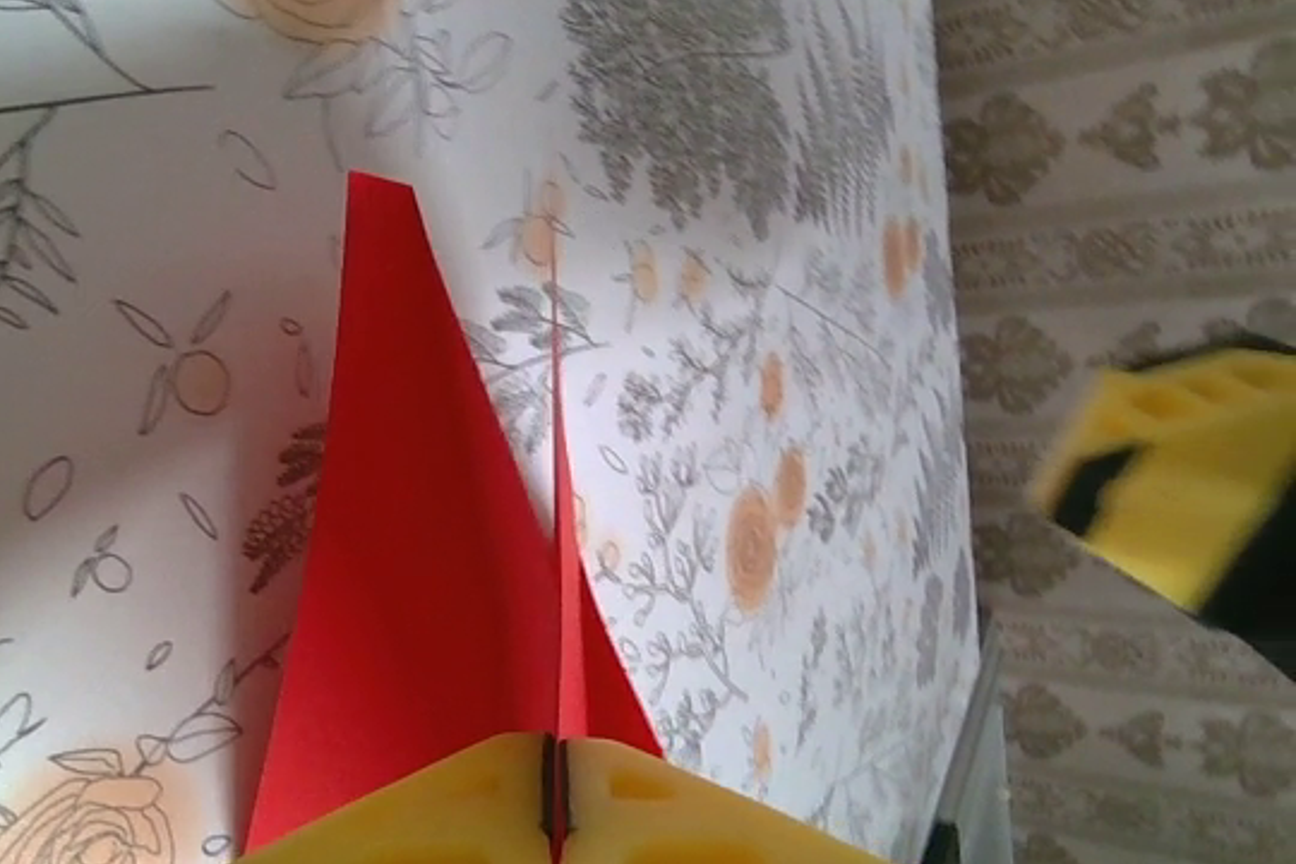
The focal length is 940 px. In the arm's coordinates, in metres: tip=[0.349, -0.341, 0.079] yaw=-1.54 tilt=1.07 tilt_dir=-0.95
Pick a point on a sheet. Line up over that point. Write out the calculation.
Sheet: at (73, 104)
Going straight down, the gripper lands at: (183, 713)
Gap right in the picture ≈ -0.019 m
Gap up in the picture ≈ 0.079 m
Picture right, in the arm's axes = (cos(yaw), sin(yaw)) = (cos(-1.54), sin(-1.54)) = (0.031, -1.000)
Picture up, in the arm's axes = (-sin(yaw), cos(yaw)) = (1.000, 0.031)
Move = gap right × picture right + gap up × picture up = -0.019 × (0.031, -1.000) + 0.079 × (1.000, 0.031) = (0.078, 0.021) m
New position = tip + move = (0.349, -0.341) + (0.078, 0.021) = (0.427, -0.320) m
Length of the move = √(0.078² + 0.021²) = 0.081 m
Lined up already (within 0.02 m)? 0.081 ≥ 0.02, so no
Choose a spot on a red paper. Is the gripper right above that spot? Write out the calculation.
Red paper: at (450, 632)
Going straight down, the gripper lands at: (183, 713)
Gap right in the picture ≈ 0.049 m
Gap up in the picture ≈ 0.005 m
Picture right, in the arm's axes = (cos(yaw), sin(yaw)) = (cos(-1.54), sin(-1.54)) = (0.031, -1.000)
Picture up, in the arm's axes = (-sin(yaw), cos(yaw)) = (1.000, 0.031)
Move = gap right × picture right + gap up × picture up = 0.049 × (0.031, -1.000) + 0.005 × (1.000, 0.031) = (0.007, -0.049) m
New position = tip + move = (0.349, -0.341) + (0.007, -0.049) = (0.356, -0.390) m
Length of the move = √(0.007² + (-0.049)²) = 0.049 m
Lined up (within 0.02 m)? 0.049 ≥ 0.02, so no
